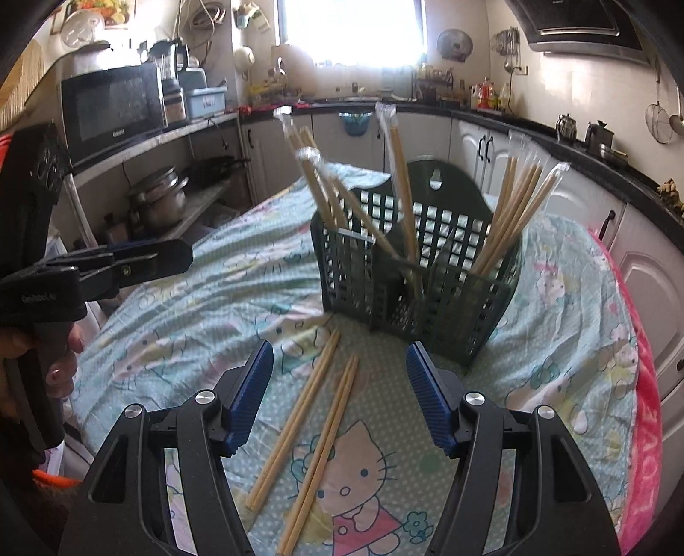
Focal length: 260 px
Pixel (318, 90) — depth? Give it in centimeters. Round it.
About 158 centimeters from the camera.
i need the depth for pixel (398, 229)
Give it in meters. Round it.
Depth: 0.22 meters.
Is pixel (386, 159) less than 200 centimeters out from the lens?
Yes
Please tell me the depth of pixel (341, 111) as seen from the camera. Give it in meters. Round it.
Around 1.23 meters.
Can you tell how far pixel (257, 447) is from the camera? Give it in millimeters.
I'd say 176 millimeters.
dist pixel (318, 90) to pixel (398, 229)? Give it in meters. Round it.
Approximately 1.95 meters.
